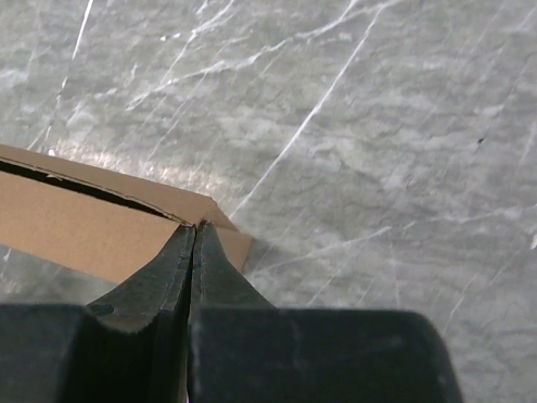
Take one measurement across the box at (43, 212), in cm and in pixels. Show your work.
Actual size ≈ 4.0 cm
Endpoints: (33, 255), (58, 159)
Size in pixels = √((58 - 33)² + (255 - 159)²) = 99 px
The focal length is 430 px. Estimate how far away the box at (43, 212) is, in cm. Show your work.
Depth = focal length · actual size / size in pixels = 430 · 4.0 / 99 = 17.4 cm
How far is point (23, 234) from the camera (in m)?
0.173
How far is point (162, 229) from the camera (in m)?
0.158
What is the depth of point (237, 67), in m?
0.307
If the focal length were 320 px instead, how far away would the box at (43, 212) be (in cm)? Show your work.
Depth = focal length · actual size / size in pixels = 320 · 4.0 / 99 = 12.9 cm
